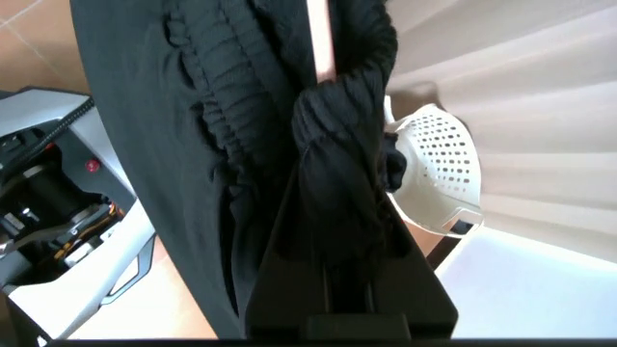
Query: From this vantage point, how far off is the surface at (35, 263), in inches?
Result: I'd say 31.3 in.
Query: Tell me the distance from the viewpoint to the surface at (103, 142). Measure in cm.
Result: The depth is 76.7 cm.
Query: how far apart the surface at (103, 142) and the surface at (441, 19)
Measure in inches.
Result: Close to 36.6 in.
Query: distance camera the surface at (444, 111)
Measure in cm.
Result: Approximately 102.0 cm.
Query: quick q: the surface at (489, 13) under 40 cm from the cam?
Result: no
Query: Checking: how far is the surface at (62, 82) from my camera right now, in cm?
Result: I'd say 93.1 cm.
